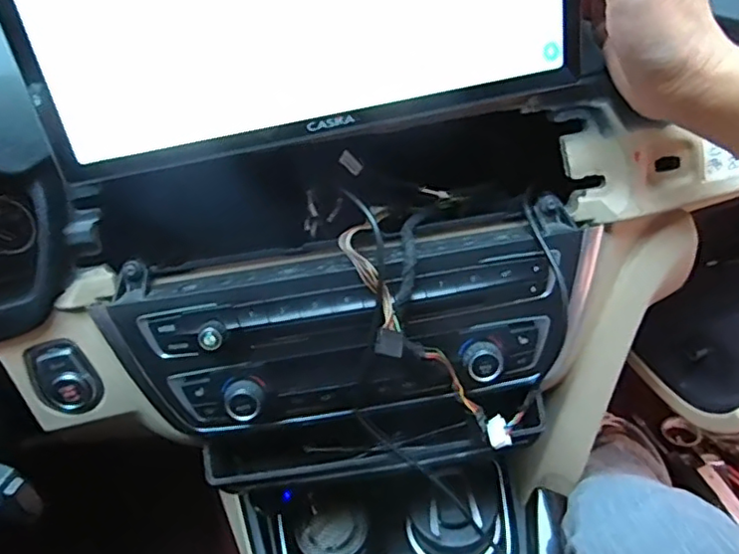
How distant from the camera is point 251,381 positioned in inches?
16.24

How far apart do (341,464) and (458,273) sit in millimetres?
173

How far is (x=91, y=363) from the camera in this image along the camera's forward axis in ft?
1.400

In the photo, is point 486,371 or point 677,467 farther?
point 677,467

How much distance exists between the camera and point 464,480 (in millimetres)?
524

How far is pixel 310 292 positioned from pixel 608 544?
9.61 inches

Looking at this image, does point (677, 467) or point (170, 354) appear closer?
point (170, 354)

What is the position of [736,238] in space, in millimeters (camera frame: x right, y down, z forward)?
(397, -42, 652)

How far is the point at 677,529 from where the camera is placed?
0.371 metres

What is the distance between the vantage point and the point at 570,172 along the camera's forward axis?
15.93 inches

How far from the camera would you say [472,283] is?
15.63 inches

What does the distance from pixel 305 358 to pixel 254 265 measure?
0.245 ft

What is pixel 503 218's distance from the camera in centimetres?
43.0

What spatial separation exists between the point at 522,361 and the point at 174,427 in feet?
0.844

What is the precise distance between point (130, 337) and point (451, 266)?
0.221 metres

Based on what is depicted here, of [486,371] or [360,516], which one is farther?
[360,516]

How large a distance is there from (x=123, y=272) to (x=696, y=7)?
14.93 inches

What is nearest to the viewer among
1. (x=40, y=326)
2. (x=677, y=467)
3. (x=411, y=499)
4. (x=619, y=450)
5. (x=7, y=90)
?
(x=7, y=90)

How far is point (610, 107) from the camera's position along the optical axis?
39.0cm

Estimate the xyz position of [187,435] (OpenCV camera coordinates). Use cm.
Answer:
(-13.5, 11.8, 44.8)

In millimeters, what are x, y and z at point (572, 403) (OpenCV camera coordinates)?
(161, 100, 478)

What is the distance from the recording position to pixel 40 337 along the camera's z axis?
16.33 inches

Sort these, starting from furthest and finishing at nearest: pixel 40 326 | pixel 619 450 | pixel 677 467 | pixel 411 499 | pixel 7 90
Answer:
1. pixel 677 467
2. pixel 619 450
3. pixel 411 499
4. pixel 40 326
5. pixel 7 90
